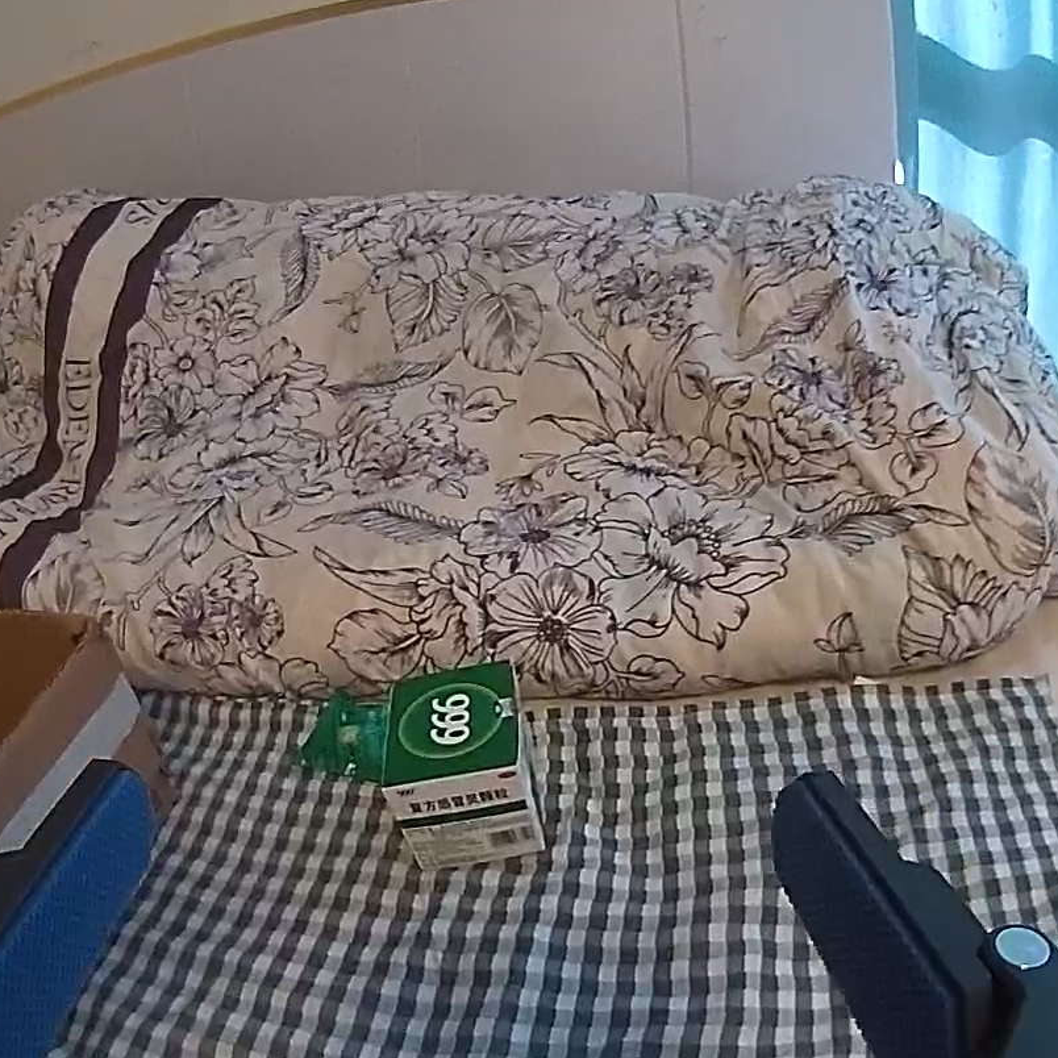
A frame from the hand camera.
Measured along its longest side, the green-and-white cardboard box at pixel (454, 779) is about 4.5 inches.
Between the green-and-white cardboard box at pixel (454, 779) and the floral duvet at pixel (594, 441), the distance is 13.4 inches.
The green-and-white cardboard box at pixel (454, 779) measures 3.2 inches across.
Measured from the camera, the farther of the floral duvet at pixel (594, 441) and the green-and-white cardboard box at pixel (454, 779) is the floral duvet.
